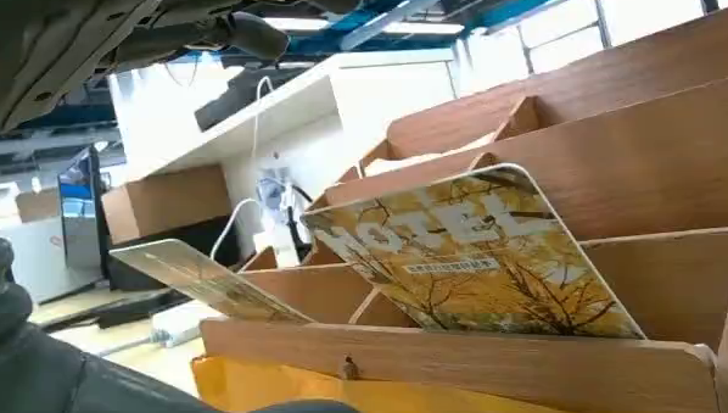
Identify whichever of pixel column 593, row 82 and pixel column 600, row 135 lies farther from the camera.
Pixel column 593, row 82.

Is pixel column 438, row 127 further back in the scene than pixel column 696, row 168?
Yep.

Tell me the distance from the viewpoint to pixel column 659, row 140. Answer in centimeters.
16.1cm.

